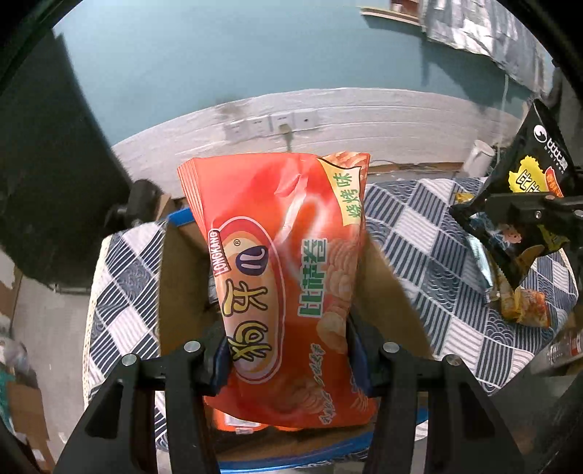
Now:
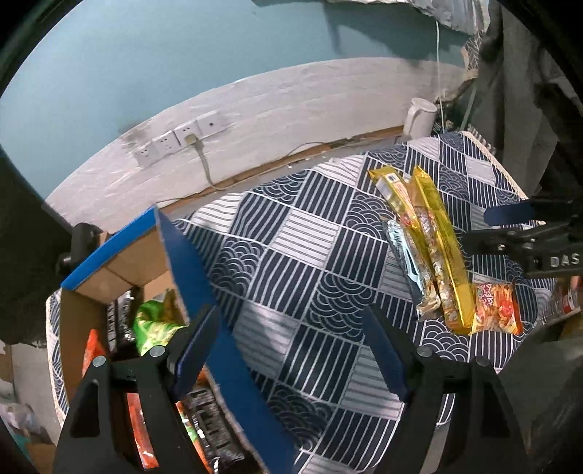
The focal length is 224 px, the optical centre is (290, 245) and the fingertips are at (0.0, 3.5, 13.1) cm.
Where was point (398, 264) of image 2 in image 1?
[474, 265]
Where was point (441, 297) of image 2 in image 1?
[501, 292]
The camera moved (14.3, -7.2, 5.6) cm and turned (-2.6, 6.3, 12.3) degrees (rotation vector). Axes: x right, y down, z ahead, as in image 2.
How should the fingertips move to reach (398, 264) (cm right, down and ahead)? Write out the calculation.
In image 1: (474, 265)
Lens distortion: too large to triangulate
Depth ≈ 26.7 cm
Right of the camera ≈ 14.2 cm
Down from the camera ≈ 2.5 cm
Offset = (right, down, depth) − fingertips = (14.2, 2.5, 26.7) − (0.0, 3.5, 13.1) = (14.2, -1.0, 13.6) cm
Between the fingers? no
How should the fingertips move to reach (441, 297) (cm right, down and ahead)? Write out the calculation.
In image 1: (501, 292)
Lens distortion: too large to triangulate
Depth ≈ 22.3 cm
Right of the camera ≈ 18.6 cm
Down from the camera ≈ 6.3 cm
Offset = (right, down, depth) − fingertips = (18.6, 6.3, 22.3) − (0.0, 3.5, 13.1) = (18.6, 2.8, 9.2) cm
Between the fingers? no
